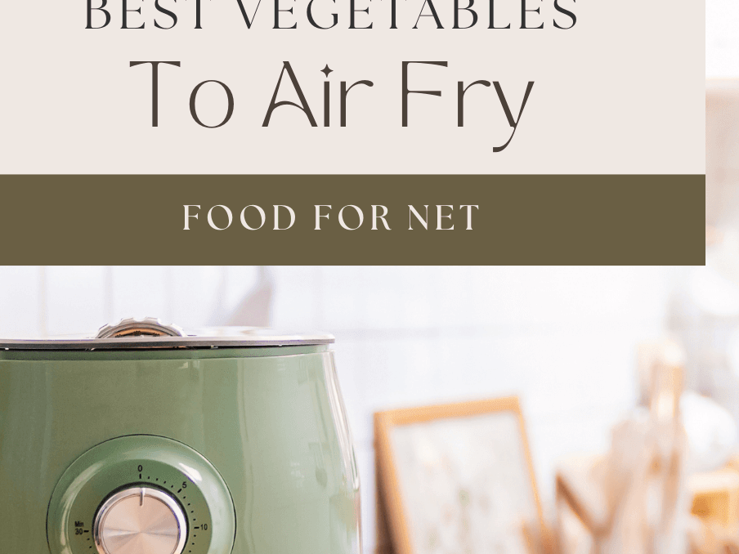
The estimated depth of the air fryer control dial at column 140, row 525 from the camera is 117 centimetres.
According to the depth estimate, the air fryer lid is 120 centimetres from the camera.
